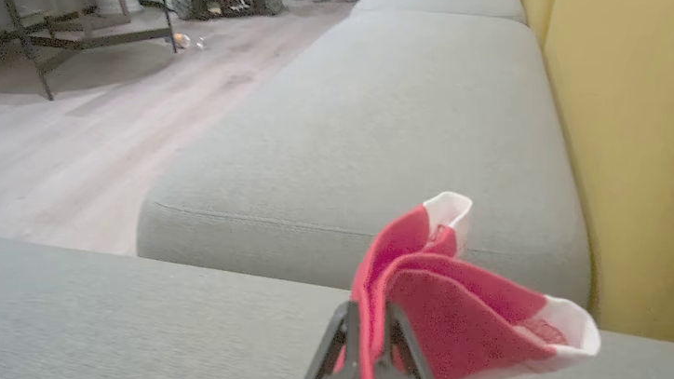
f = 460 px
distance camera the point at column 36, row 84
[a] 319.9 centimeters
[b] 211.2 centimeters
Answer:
b
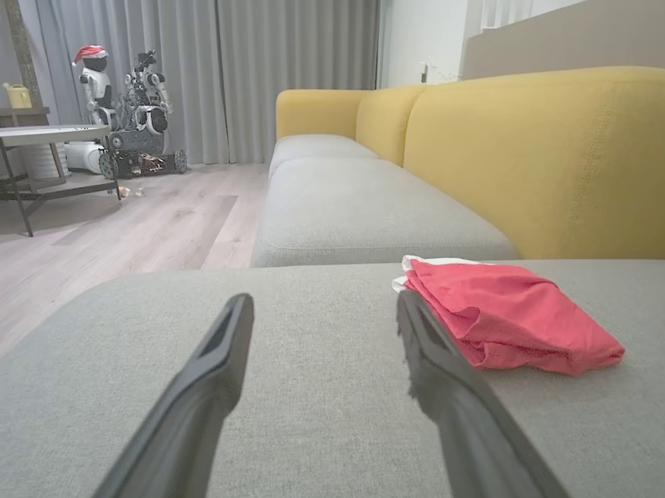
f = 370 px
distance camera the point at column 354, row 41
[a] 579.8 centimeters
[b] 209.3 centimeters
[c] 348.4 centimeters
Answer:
c
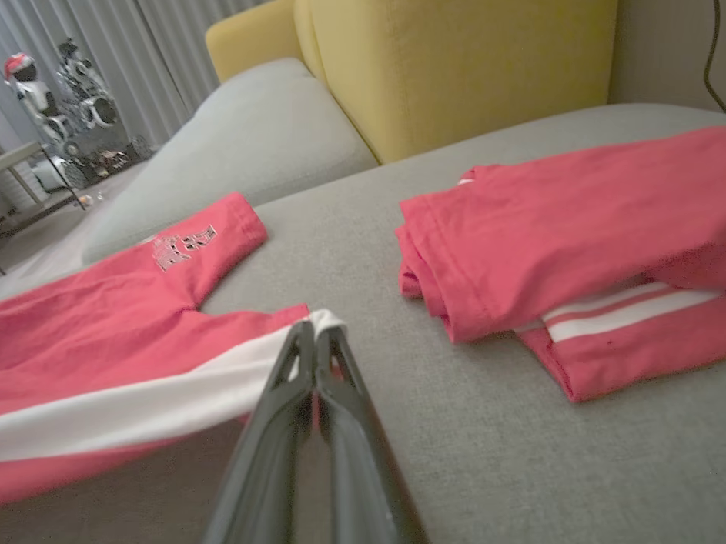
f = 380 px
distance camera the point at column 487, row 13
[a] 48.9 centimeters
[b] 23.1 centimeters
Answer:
a
